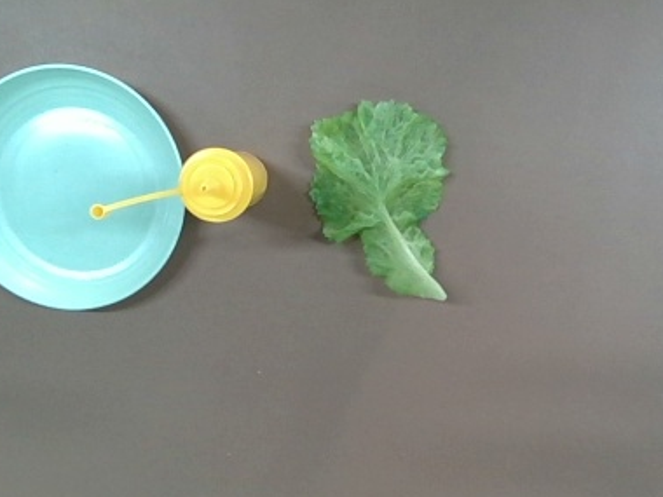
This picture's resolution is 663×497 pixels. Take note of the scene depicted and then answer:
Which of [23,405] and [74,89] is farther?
[23,405]

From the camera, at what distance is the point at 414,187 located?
561 millimetres

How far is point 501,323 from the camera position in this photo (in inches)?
22.84

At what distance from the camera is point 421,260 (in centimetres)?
56.2

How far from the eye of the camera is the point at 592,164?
564 millimetres

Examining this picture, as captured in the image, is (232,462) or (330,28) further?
(232,462)

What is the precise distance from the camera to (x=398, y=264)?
21.68 inches

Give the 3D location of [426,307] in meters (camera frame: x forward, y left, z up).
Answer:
(0.582, -0.082, -0.052)

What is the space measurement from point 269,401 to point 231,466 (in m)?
0.07

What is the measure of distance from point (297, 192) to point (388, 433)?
22.7cm

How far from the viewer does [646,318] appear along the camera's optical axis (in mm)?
574

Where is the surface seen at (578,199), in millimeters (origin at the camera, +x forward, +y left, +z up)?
(567, -207, 40)

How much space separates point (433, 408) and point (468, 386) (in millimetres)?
37

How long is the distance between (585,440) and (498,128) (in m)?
0.29

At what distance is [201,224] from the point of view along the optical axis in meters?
0.58

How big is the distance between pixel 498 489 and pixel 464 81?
35.9 cm

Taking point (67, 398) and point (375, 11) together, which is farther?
point (67, 398)

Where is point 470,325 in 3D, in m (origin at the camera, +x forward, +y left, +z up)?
(0.582, -0.120, -0.067)

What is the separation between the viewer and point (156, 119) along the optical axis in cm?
54.6

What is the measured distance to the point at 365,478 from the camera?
59.9 cm

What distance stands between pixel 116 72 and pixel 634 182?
0.44 m
